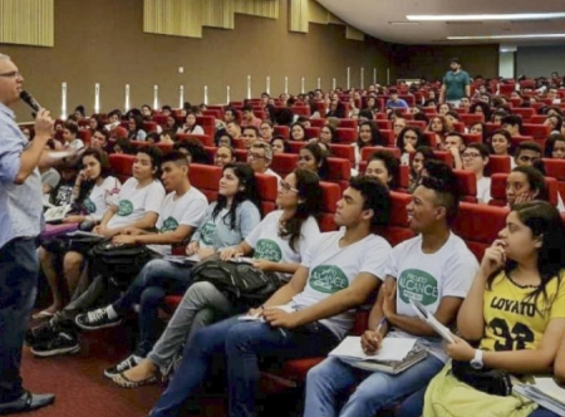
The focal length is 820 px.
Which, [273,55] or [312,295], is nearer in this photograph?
[312,295]

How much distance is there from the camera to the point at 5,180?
3.06 metres

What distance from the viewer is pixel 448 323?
103 inches

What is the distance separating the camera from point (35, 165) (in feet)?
9.97

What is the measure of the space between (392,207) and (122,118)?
824cm

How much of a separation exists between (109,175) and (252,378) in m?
2.63

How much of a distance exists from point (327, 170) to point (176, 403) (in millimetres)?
2605

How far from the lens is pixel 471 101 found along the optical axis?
11585 millimetres

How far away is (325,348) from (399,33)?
21.9 m

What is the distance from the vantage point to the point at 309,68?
70.0ft

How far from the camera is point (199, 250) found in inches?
154

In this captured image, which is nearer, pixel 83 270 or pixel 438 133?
pixel 83 270

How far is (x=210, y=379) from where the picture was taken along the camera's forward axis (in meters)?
3.49

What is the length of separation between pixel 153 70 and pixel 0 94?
1209 cm

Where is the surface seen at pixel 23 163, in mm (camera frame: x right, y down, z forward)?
(-947, -163, 3013)

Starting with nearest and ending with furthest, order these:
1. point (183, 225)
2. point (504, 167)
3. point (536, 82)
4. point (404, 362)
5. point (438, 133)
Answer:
point (404, 362) → point (183, 225) → point (504, 167) → point (438, 133) → point (536, 82)

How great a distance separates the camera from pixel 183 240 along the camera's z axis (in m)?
4.15

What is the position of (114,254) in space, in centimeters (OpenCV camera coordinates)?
(-79, 22, 391)

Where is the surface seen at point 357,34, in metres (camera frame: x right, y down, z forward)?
(2.17, -5.06, 24.02)

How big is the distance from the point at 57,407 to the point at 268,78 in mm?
16311

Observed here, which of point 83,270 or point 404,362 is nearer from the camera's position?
point 404,362

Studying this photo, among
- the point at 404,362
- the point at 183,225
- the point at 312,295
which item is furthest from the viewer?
the point at 183,225

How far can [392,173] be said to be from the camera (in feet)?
14.4
